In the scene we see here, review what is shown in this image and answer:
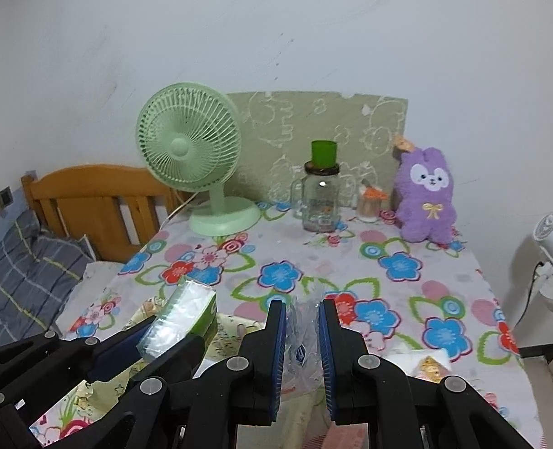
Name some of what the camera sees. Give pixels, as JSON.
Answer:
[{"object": "thin transparent plastic bag", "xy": [303, 336]}]

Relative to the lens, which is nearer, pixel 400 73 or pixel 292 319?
pixel 292 319

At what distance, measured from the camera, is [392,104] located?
21.75 inches

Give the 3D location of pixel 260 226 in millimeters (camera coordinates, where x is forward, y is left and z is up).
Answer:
(621, 35, -5)

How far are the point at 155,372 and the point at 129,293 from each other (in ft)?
1.324

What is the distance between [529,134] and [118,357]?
862 mm

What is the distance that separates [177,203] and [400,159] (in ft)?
1.960

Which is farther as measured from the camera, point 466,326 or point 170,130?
point 170,130

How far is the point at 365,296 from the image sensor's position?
411 mm

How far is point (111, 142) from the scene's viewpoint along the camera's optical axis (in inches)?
29.32

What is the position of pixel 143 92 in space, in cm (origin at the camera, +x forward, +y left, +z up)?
(65.5, 37.5, 36.7)

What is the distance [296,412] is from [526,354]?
1.414m

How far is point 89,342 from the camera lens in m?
0.109

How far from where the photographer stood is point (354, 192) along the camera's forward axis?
67.6 cm

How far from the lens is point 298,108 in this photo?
61.0 centimetres

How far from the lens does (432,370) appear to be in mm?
233

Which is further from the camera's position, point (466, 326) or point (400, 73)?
point (400, 73)

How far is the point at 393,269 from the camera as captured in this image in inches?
18.21
